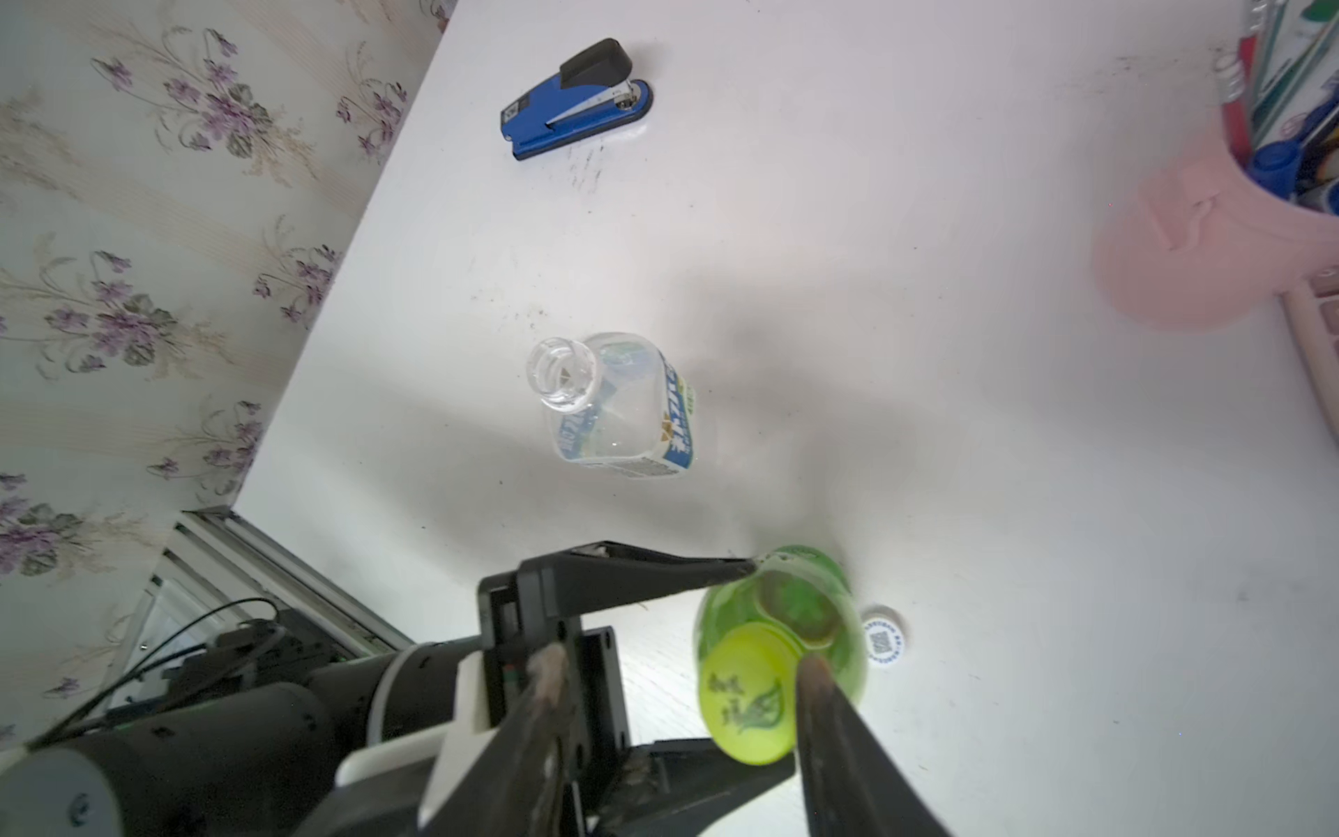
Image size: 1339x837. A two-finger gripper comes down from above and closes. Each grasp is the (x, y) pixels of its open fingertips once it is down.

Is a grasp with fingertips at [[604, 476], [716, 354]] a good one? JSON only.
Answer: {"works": false, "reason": "misses"}

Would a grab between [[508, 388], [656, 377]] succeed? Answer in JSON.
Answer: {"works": true}

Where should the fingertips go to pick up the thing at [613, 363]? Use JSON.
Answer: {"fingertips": [[531, 449], [642, 332]]}

